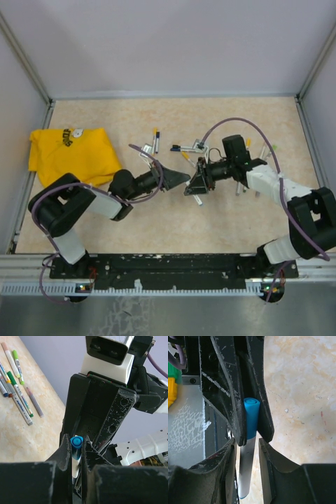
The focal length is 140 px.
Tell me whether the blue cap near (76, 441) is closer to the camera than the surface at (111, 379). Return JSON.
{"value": true}
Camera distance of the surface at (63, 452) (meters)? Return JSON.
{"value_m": 0.092}
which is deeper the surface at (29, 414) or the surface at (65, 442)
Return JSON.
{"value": "surface at (29, 414)"}
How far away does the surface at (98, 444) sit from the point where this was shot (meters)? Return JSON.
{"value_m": 0.164}
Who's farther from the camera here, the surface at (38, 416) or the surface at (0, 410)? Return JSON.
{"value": "surface at (38, 416)"}
